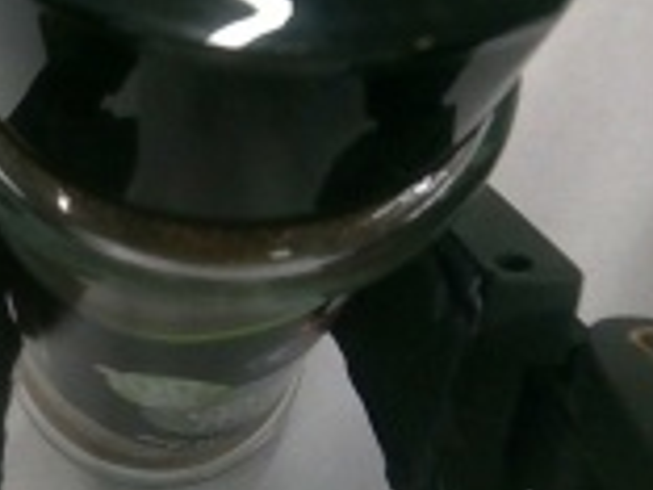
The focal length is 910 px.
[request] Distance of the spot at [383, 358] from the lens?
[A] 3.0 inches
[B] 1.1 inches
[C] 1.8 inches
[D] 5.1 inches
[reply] [A]
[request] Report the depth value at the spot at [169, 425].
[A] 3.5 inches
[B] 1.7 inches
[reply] [A]
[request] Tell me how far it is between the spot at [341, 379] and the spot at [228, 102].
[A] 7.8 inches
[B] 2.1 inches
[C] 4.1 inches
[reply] [C]
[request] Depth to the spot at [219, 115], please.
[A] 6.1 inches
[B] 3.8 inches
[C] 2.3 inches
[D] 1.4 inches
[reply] [D]
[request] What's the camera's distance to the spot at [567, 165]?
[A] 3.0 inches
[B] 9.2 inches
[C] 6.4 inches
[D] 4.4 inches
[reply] [C]
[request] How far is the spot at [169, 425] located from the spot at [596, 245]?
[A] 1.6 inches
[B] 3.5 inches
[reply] [B]
